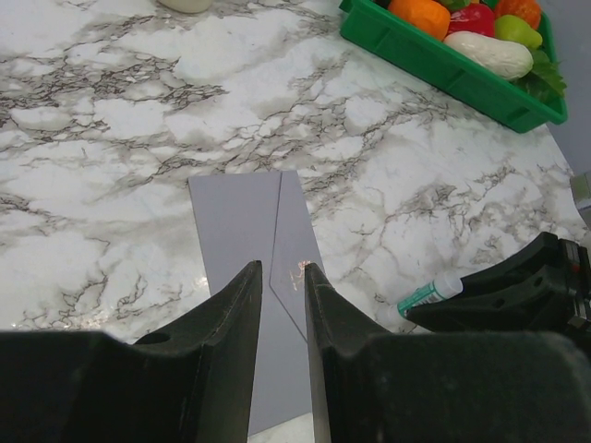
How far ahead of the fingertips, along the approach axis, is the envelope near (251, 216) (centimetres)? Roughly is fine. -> 14 centimetres
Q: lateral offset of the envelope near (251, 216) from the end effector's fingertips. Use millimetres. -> 37 millimetres left
